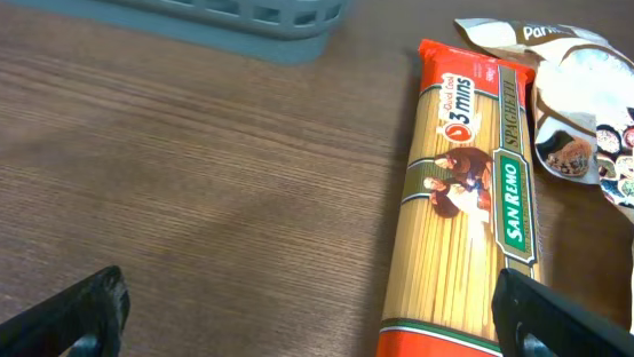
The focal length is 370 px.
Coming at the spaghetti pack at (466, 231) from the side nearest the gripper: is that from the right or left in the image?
left
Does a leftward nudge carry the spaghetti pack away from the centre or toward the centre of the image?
toward the centre
